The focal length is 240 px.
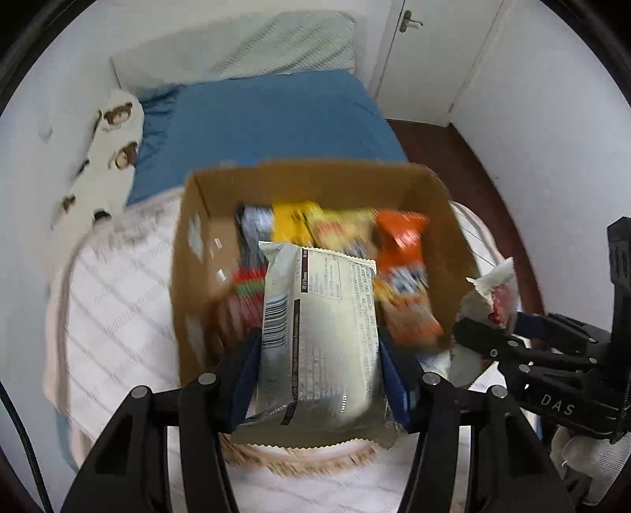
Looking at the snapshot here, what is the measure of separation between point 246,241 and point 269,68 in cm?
132.7

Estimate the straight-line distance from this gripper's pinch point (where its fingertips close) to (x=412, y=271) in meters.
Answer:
0.224

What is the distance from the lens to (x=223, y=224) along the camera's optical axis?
35.3 cm

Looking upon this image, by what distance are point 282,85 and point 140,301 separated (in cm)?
123.9

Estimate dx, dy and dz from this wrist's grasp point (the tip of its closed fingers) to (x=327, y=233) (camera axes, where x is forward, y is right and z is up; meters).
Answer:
(0.189, 0.013, 0.076)

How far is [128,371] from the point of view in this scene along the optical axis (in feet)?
0.823

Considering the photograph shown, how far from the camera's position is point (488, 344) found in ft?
0.482

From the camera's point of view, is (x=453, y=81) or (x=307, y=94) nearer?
(x=307, y=94)

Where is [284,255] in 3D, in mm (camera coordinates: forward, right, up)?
(143, -19, 6)

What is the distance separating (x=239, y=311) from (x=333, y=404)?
0.219 metres

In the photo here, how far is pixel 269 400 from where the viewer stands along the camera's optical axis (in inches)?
3.47

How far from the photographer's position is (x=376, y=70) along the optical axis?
48.54 inches

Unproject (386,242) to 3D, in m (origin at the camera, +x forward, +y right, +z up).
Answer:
(0.314, 0.092, 0.030)

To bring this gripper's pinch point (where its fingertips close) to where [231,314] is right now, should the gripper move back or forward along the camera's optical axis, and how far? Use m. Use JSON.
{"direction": "forward", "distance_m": 0.150}

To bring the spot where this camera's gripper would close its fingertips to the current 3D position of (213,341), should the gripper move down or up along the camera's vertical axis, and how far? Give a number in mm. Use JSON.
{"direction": "down", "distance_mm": 67}

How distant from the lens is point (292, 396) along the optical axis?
0.083 meters

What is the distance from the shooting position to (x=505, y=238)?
1410mm

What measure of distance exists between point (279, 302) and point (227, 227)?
0.277 meters

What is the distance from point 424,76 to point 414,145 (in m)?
0.586

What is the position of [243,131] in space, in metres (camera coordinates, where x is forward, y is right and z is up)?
(0.869, -0.304, 0.553)

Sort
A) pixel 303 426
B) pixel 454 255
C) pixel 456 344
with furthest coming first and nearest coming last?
pixel 454 255 > pixel 456 344 > pixel 303 426

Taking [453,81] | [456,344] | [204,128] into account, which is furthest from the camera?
[453,81]

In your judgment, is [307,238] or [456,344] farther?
[307,238]

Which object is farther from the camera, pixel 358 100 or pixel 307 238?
pixel 358 100

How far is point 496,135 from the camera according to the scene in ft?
4.242

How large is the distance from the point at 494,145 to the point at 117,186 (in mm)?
2358

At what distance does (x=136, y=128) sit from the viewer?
77.7cm
